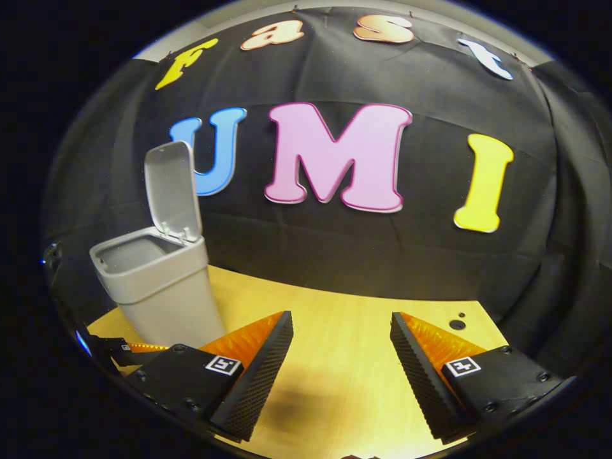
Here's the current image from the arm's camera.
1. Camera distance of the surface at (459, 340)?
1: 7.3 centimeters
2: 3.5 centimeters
1: 7.3 centimeters
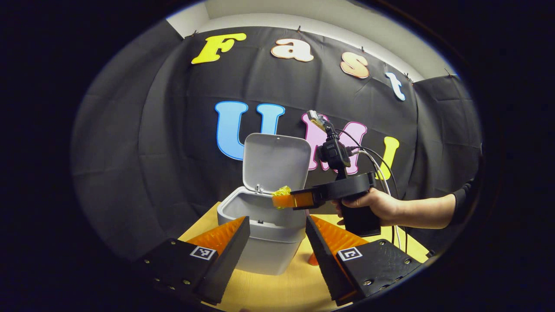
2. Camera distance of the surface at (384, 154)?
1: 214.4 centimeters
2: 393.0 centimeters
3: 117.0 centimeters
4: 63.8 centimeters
4: 63.8 centimeters
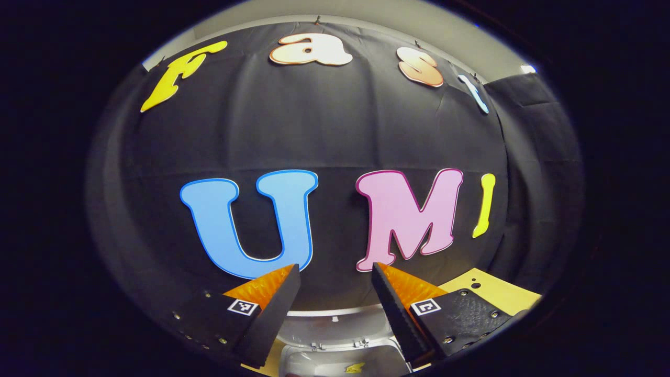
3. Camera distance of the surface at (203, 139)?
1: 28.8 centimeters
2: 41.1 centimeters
1: 28.8 centimeters
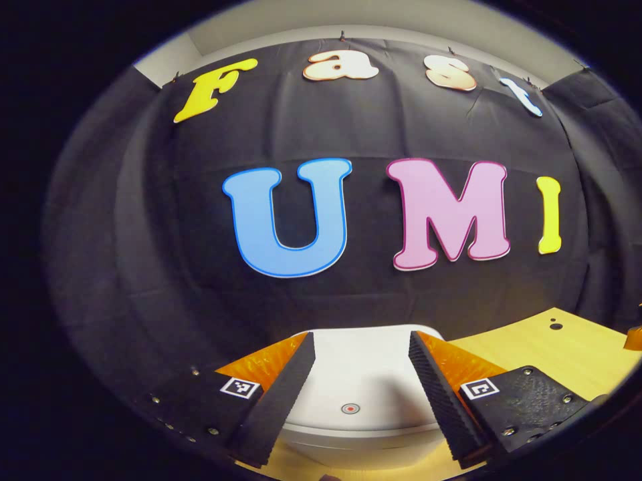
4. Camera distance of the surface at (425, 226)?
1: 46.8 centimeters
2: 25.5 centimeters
1: 46.8 centimeters
